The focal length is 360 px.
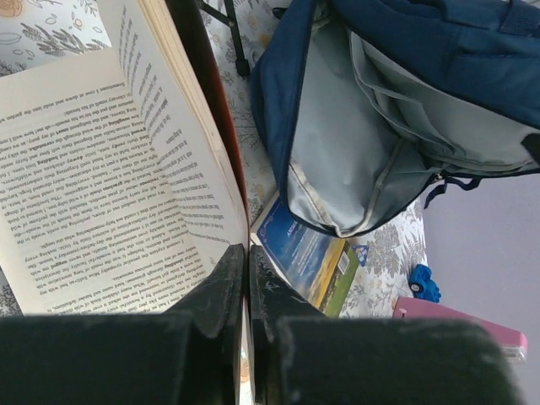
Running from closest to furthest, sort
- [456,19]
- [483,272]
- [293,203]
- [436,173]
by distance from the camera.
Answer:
1. [456,19]
2. [293,203]
3. [436,173]
4. [483,272]

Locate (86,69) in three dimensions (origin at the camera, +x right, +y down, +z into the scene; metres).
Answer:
(-0.129, -0.094, 0.249)

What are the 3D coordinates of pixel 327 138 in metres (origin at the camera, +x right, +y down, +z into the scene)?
(0.071, -0.079, 0.453)

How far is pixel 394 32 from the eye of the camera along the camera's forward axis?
0.357 meters

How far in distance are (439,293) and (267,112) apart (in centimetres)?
60.1

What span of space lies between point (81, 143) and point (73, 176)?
2.4 cm

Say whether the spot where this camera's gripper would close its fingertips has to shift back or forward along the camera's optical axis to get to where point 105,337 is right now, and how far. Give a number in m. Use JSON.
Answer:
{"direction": "back", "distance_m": 0.117}

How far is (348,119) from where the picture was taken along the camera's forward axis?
1.536ft

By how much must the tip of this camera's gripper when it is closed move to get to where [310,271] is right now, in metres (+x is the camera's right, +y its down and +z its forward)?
(0.064, 0.075, 0.356)

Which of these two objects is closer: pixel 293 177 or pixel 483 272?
pixel 293 177

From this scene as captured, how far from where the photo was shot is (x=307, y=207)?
16.60 inches

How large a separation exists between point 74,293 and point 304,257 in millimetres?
310

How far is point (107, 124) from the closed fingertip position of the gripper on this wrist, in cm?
16.8

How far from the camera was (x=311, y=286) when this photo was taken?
0.505 meters

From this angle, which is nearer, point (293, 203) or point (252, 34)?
point (293, 203)

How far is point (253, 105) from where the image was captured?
1.476ft

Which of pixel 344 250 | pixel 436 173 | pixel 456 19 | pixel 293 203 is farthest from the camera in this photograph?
pixel 344 250

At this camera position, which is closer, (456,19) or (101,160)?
(101,160)

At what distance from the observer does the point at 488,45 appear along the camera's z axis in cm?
32.7

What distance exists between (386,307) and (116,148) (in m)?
0.583

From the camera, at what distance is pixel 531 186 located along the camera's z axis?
75.3 cm

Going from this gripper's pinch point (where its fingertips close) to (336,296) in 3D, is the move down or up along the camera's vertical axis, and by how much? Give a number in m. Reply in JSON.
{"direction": "down", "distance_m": 0.121}

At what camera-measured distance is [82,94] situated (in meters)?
0.249

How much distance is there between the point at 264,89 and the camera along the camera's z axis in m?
0.402

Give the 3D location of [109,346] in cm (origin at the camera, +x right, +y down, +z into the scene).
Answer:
(-1.5, 1.3, 3.2)

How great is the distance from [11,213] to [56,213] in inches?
1.17

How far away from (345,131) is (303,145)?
0.233 feet
